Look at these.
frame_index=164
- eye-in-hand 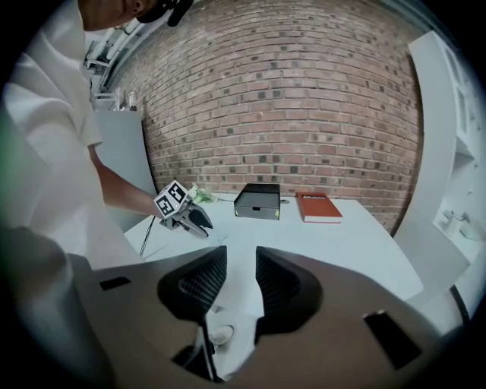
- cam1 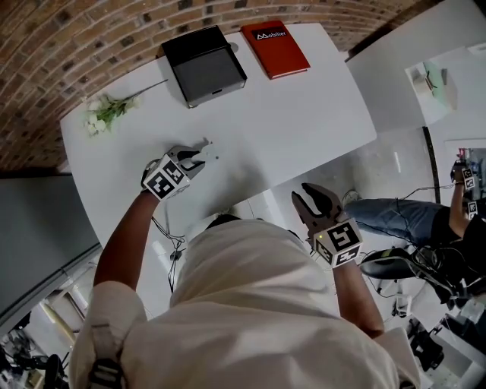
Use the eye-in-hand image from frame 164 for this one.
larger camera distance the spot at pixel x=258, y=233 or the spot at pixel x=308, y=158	the spot at pixel x=308, y=158
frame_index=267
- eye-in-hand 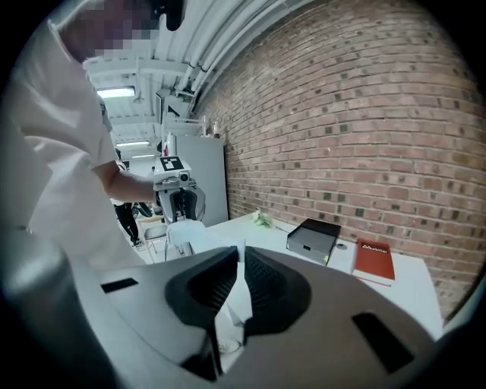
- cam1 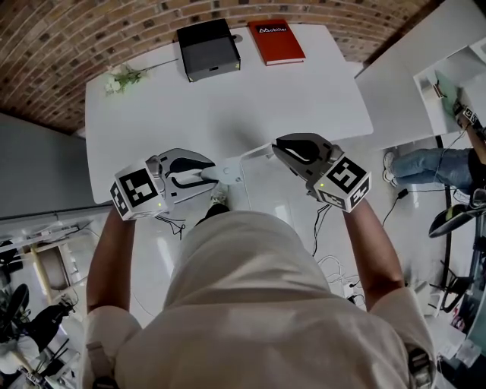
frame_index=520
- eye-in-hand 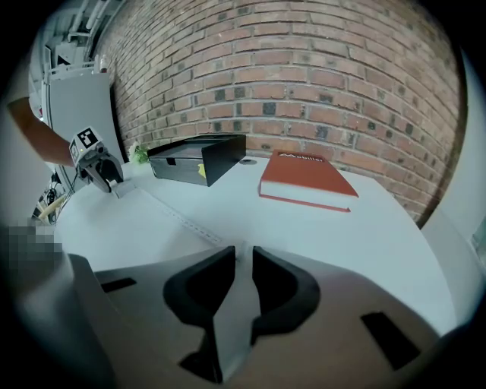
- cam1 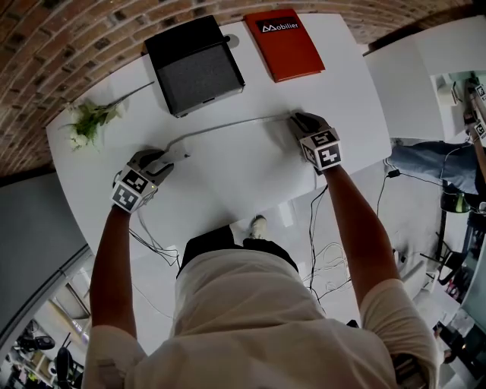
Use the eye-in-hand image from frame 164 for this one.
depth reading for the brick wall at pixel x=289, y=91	17.9 inches
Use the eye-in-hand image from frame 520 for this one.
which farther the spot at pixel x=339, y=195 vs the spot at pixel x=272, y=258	the spot at pixel x=339, y=195
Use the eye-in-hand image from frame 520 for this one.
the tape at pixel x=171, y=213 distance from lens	6.7 inches
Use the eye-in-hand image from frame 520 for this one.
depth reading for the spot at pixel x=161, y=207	7.2 inches
